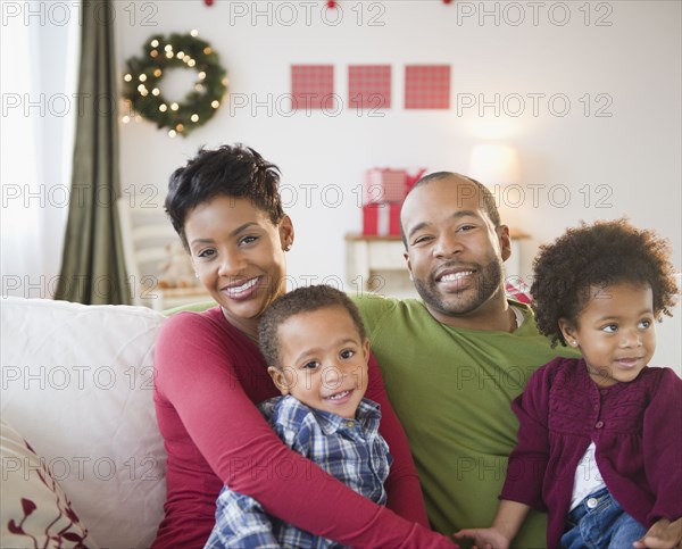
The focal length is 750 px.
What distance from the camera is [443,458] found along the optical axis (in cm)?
152

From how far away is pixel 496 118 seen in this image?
521cm

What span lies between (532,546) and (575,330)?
1.40 ft

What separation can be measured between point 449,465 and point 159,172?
409 cm

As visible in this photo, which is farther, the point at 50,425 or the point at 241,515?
the point at 50,425

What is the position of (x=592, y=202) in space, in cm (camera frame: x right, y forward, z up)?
(178, 529, 51)

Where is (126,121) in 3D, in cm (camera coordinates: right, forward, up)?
(-146, 509, 104)

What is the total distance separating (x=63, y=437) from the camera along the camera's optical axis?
1.42 meters

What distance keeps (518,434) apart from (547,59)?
14.0ft

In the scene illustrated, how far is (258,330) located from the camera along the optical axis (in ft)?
4.70

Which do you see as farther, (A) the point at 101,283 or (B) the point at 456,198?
(A) the point at 101,283

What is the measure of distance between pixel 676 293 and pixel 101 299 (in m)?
3.78

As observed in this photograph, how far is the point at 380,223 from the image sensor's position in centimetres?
504

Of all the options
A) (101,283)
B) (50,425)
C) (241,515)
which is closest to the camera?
(241,515)

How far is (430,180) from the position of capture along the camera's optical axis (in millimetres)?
1715

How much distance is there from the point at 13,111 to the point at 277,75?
1898 millimetres

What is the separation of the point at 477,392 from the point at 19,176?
3.11m

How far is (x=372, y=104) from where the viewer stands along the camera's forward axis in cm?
518

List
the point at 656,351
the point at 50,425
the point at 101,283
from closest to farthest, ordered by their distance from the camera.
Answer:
the point at 50,425 → the point at 656,351 → the point at 101,283

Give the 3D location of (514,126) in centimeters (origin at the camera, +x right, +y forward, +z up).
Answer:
(121, 521, 103)

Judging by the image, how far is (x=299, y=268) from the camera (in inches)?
208

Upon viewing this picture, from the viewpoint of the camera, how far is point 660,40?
5176mm

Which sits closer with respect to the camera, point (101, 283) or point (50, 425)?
point (50, 425)
